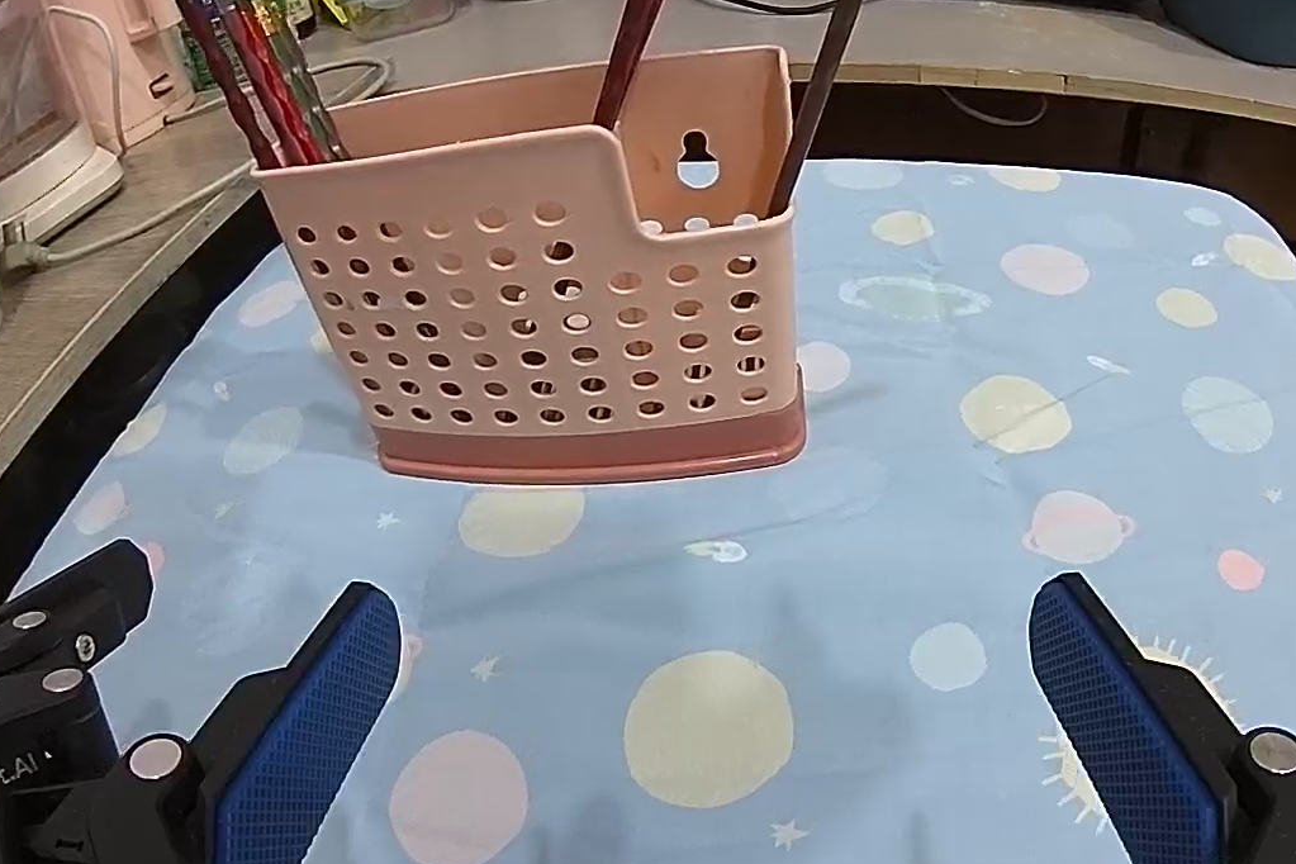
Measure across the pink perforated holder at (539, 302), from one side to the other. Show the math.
Physical span ≈ 15.9 cm
Edge pixels: (516, 73), (559, 482)
Span in the image = √((559 − 516)² + (482 − 73)²) = 411 px
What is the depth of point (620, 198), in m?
0.230
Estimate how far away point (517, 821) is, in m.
0.204
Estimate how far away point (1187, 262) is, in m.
0.382
